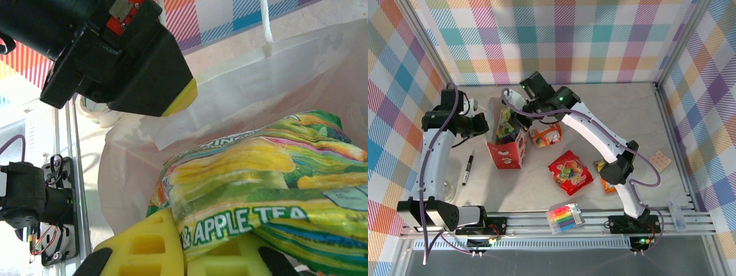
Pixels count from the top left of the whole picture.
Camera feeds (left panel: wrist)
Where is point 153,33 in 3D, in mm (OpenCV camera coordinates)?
(-15, -58, 124)

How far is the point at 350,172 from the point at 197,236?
5.4 cm

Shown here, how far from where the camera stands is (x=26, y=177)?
33.2cm

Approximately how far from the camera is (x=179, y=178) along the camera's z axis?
86 mm

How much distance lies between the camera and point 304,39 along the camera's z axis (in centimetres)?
18.2

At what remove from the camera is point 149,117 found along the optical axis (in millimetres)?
189

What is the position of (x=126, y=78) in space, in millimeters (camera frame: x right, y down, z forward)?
(-33, -36, 136)

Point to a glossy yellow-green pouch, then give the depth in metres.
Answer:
(259, 172), 0.072 metres

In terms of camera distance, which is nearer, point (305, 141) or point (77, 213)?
point (305, 141)

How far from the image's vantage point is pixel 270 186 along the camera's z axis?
67 mm

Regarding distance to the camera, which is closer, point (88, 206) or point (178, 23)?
point (88, 206)

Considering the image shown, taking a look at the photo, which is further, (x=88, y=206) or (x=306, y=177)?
(x=88, y=206)

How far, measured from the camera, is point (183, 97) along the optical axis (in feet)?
0.513

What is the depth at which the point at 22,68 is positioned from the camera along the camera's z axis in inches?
20.06

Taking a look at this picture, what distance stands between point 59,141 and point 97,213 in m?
0.198

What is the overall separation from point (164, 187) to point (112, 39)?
69 millimetres

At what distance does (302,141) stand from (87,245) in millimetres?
427

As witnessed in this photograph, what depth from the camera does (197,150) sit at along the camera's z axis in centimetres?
10.4
